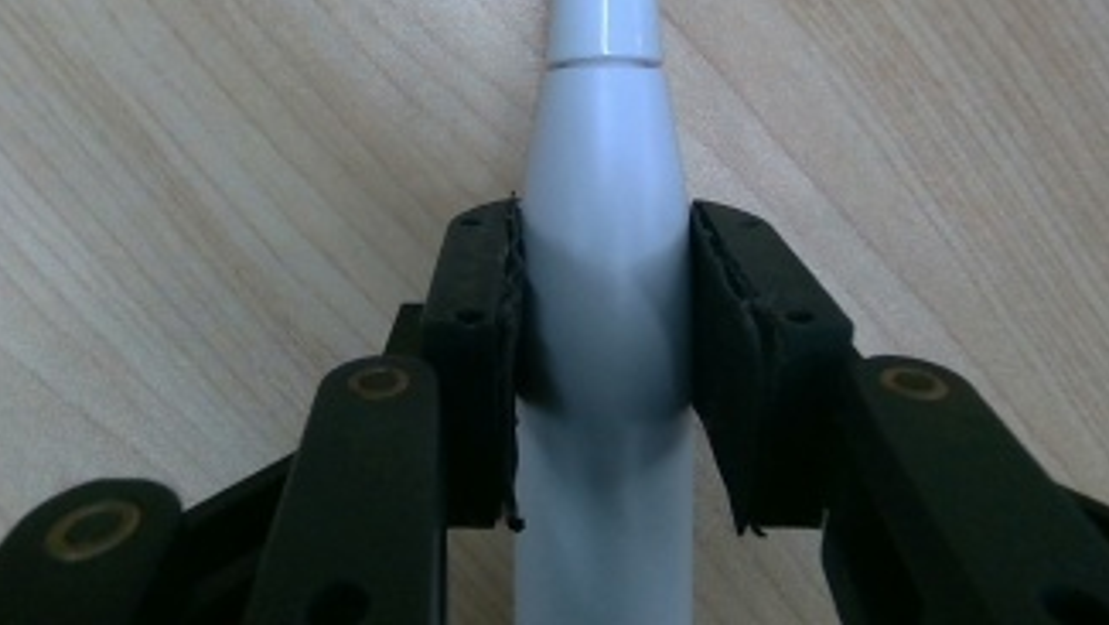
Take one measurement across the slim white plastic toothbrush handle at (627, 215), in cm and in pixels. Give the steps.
True span ≈ 2.0 cm
Edges: (523, 215), (687, 215)
Apparent span = 687 - 523 = 164 px
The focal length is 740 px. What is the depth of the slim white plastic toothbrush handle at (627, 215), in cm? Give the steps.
Depth = focal length * true span / apparent span = 740 * 2.0 / 164 = 9.0 cm
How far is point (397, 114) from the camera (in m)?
0.111
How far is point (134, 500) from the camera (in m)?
0.060
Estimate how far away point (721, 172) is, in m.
0.113
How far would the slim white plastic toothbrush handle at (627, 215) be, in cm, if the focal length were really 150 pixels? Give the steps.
Depth = focal length * true span / apparent span = 150 * 2.0 / 164 = 1.8 cm
